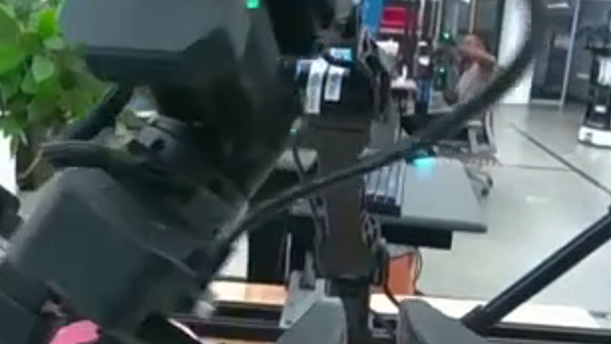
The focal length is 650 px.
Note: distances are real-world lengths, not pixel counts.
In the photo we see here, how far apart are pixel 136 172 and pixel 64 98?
1.260ft

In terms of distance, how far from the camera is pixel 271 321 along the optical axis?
828mm

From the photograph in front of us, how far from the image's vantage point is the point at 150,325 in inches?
10.08

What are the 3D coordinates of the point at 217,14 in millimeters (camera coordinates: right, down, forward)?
(-27, -49, 207)

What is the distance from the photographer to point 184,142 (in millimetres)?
254

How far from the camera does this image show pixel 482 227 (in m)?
1.180

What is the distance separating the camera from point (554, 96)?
224.53 inches

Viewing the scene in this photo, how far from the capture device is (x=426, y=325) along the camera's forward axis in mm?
91

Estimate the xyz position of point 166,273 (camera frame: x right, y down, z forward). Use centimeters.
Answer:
(-5.0, 3.7, 23.2)

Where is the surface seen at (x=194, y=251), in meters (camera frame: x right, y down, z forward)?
(-0.044, 0.031, 0.252)

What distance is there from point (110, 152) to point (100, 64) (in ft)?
0.164

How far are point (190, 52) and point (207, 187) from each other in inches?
2.94

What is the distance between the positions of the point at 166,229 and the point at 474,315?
24.57 inches

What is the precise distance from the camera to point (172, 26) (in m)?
0.205

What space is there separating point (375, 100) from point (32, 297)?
14.31 inches

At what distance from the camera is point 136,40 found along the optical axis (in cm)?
20.5

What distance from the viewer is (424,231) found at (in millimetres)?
1183
